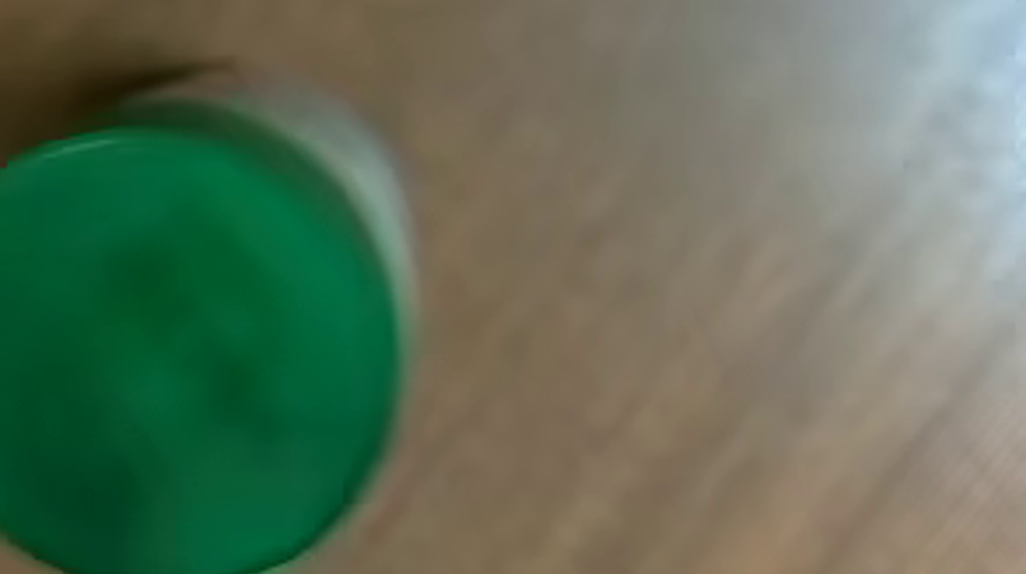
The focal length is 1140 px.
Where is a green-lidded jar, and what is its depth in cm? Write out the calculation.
Pixel: (162, 281)
Endpoints: (68, 141), (292, 557)
Size in pixels = √((292 − 68)² + (557 − 141)²) = 472 px
True size ≈ 6.2 cm
Distance from the camera = focal length × true size ÷ size in pixels = 1140 × 6.2 ÷ 472 = 15.0 cm
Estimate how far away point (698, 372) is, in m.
0.240
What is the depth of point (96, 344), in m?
0.148
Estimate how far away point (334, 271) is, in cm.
14.5
